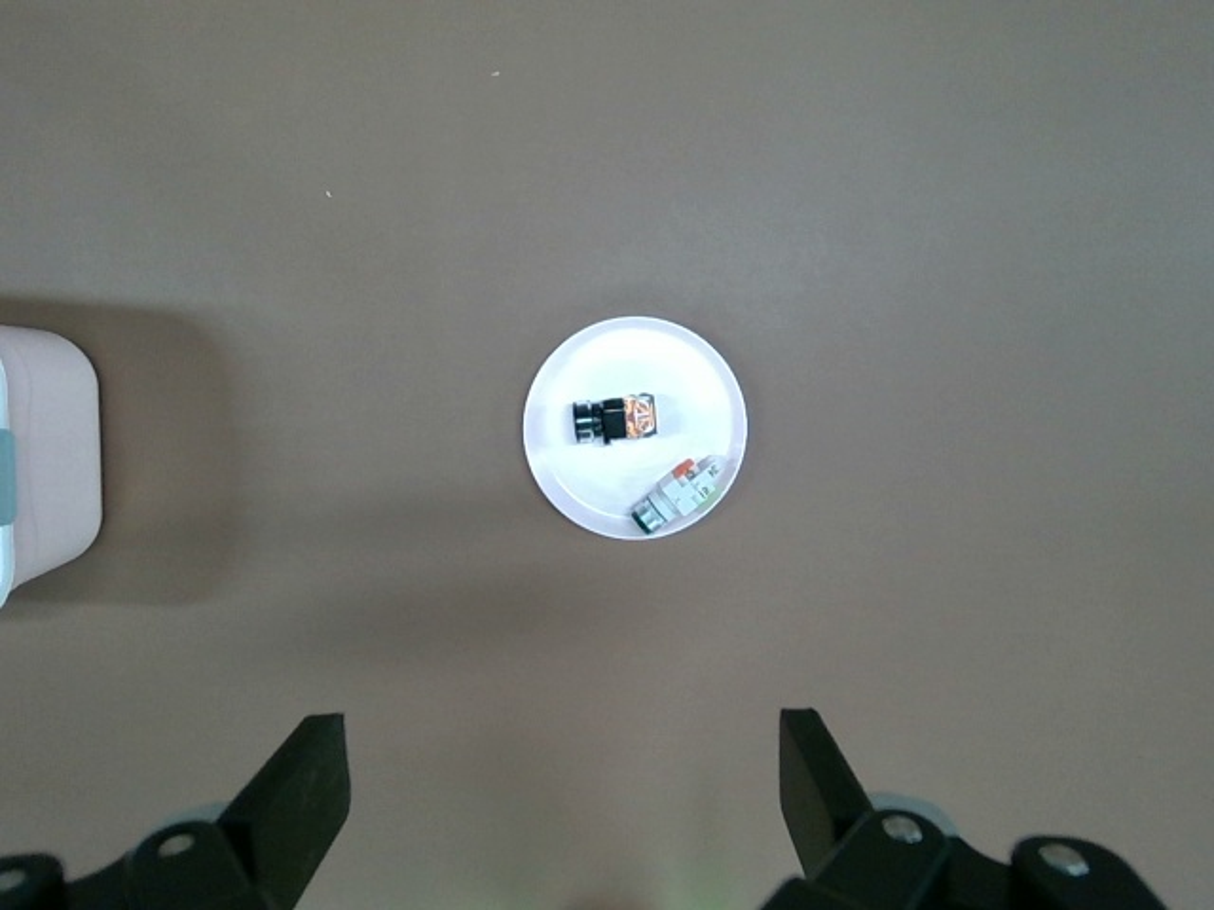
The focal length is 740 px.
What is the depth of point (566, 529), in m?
0.634
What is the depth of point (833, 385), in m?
0.619
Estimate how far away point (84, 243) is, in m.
0.605
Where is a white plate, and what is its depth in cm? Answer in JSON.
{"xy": [630, 355], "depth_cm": 61.2}
